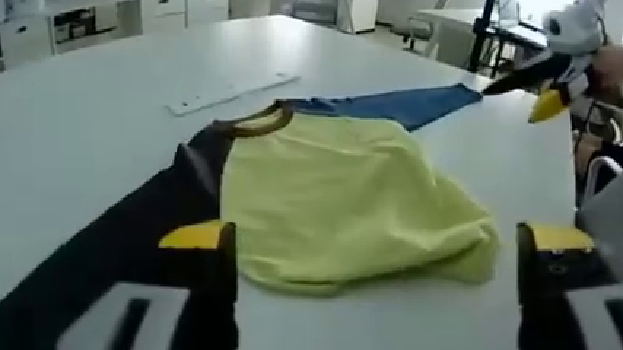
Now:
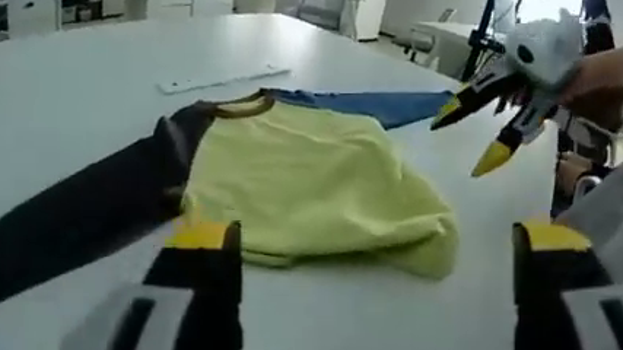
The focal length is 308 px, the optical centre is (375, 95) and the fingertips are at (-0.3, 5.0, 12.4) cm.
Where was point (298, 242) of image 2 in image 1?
[344, 266]
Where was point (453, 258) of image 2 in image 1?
[493, 264]
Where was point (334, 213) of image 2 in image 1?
[377, 230]
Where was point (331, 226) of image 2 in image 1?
[376, 245]
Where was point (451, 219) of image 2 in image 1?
[491, 224]
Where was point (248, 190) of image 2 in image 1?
[283, 213]
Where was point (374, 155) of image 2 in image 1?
[402, 161]
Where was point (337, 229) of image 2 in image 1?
[383, 247]
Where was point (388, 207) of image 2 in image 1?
[427, 217]
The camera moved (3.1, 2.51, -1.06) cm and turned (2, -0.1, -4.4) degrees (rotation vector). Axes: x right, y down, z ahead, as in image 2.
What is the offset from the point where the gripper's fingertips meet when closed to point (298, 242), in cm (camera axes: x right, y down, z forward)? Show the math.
Same point in image 1: (344, 266)
Lens distortion: too large to triangulate
Depth by eye ≈ 24.5 cm
Right of the camera ≈ -6.9 cm
Down from the camera ≈ 13.1 cm
Offset = (right, down, depth) - fingertips = (-6.9, 13.1, 24.5) - (-0.3, 5.0, 12.4) = (-6.6, 8.1, 12.1) cm
Would the fingertips close on that exact spot? no
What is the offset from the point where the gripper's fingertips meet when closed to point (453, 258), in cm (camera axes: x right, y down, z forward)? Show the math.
Same point in image 1: (493, 264)
Lens distortion: too large to triangulate
Depth by eye ≈ 25.9 cm
Right of the camera ≈ 7.5 cm
Down from the camera ≈ 15.7 cm
Offset = (right, down, depth) - fingertips = (7.5, 15.7, 25.9) - (-0.3, 5.0, 12.4) = (7.8, 10.7, 13.5) cm
Would the fingertips close on that exact spot? no
